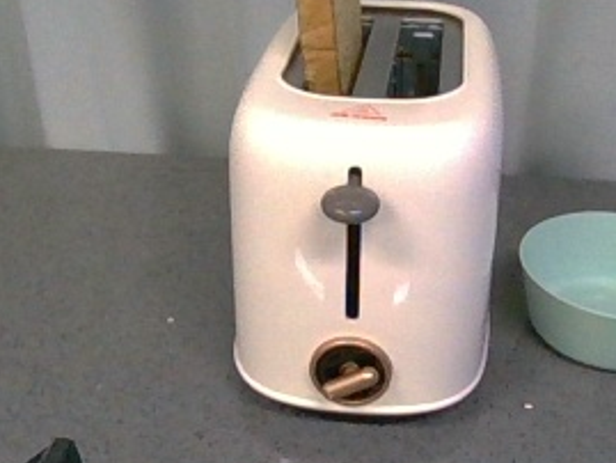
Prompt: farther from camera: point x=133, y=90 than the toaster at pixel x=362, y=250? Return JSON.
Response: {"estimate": true}

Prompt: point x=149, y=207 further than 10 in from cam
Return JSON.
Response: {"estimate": true}

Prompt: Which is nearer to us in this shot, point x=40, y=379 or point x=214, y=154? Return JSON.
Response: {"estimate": "point x=40, y=379"}

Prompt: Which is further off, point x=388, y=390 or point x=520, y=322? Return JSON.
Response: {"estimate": "point x=520, y=322"}

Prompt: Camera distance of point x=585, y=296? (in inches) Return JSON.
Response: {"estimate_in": 22.3}

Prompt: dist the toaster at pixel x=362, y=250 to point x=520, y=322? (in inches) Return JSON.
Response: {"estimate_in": 7.3}

